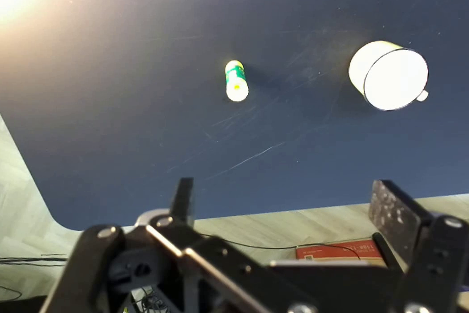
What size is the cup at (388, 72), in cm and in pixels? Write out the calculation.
True span ≈ 10.4 cm
Edge pixels: (388, 41), (388, 109)
Span in the image = 109 - 41 = 68 px
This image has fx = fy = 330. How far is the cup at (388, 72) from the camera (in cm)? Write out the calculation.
Distance = focal length · true span / span in the image = 330 · 10.4 / 68 = 50.5 cm
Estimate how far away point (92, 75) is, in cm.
57.6
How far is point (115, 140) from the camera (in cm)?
64.0
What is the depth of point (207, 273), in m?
0.086
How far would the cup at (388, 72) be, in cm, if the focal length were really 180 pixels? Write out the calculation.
Distance = focal length · true span / span in the image = 180 · 10.4 / 68 = 27.5 cm
